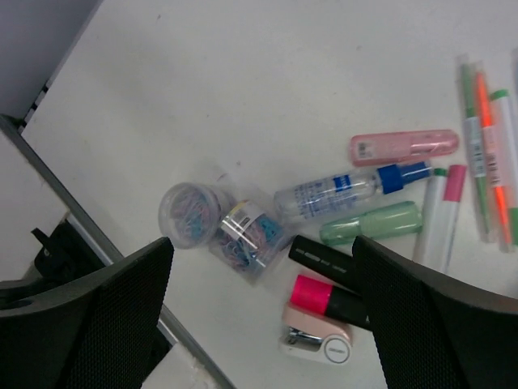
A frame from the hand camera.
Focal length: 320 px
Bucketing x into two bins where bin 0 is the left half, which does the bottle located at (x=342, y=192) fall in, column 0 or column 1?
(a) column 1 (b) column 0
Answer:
a
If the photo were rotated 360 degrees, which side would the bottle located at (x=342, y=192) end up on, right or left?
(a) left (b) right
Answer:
b
